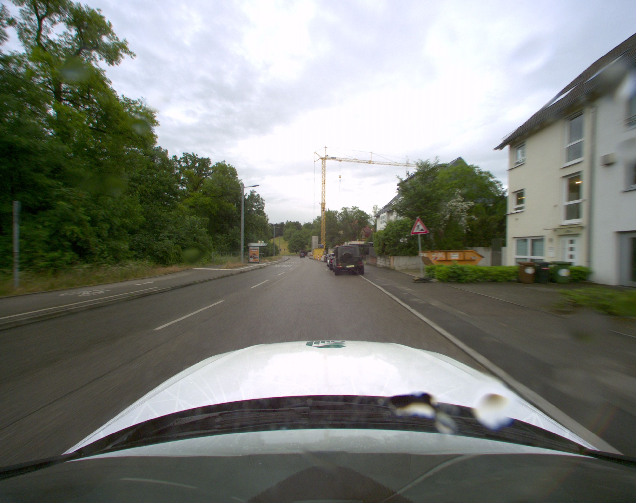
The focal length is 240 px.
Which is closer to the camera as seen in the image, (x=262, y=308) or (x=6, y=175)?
(x=262, y=308)

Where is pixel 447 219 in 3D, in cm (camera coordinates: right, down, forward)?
(994, -241, 1884)

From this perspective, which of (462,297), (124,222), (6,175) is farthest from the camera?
(124,222)

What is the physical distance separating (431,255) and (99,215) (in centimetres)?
1891

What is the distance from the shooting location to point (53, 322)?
5.73 metres

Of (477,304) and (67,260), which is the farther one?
(67,260)

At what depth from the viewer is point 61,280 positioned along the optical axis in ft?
31.0

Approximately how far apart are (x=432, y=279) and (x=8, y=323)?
13792 millimetres

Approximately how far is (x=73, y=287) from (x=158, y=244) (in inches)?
414

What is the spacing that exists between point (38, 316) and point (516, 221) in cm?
2103

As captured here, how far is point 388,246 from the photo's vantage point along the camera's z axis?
1885 centimetres

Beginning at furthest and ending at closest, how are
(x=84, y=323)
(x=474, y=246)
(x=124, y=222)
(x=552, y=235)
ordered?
1. (x=474, y=246)
2. (x=124, y=222)
3. (x=552, y=235)
4. (x=84, y=323)

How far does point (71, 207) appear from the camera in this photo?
10109 millimetres

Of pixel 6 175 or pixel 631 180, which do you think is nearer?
pixel 631 180

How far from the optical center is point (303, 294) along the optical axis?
8.88 metres

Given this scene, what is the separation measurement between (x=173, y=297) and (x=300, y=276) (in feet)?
25.6

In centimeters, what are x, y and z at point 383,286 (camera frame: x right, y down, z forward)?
(261, 152, 1013)

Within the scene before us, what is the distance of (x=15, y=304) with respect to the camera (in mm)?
6739

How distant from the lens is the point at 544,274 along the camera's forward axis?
9.96m

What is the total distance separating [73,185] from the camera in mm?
12529

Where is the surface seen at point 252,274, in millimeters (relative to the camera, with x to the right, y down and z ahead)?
(-5241, 1808, 17712)

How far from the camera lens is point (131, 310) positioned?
6791mm

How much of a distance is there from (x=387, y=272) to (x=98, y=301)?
556 inches
